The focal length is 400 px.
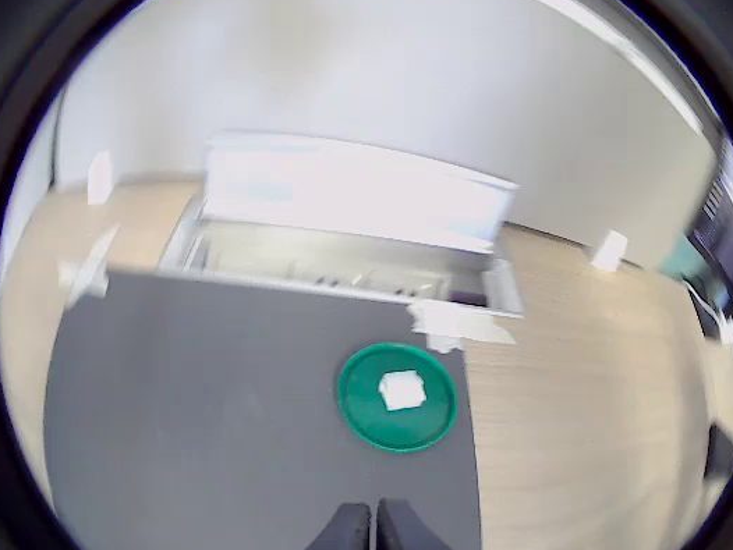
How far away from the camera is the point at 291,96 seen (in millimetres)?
315

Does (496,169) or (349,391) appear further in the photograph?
(496,169)

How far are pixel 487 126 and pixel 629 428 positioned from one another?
0.339 meters

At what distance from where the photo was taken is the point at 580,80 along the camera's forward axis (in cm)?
26.3

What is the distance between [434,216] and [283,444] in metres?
0.265

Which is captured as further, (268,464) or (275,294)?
(275,294)

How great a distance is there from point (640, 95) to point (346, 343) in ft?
1.343

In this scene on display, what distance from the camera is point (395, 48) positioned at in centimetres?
27.4

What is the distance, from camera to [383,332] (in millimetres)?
312

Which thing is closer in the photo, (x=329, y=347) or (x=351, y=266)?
(x=329, y=347)

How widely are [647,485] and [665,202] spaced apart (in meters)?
0.371

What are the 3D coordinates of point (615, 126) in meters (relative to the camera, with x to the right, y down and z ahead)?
(0.262, -0.172, 0.295)

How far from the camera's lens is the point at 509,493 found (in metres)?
0.231

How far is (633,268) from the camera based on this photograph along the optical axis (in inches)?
18.66

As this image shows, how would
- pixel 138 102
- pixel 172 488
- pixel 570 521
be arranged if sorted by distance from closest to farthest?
pixel 172 488, pixel 570 521, pixel 138 102

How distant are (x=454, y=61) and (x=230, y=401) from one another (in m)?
0.327

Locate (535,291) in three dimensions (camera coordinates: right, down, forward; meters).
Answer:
(0.175, 0.015, 0.381)

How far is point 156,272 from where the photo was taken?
30.5 cm

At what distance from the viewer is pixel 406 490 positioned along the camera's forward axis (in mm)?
227

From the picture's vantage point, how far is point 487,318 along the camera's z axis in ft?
1.122

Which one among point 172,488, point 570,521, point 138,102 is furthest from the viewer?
point 138,102

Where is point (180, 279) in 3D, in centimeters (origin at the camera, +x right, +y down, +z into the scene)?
(-16.3, 0.0, 30.5)
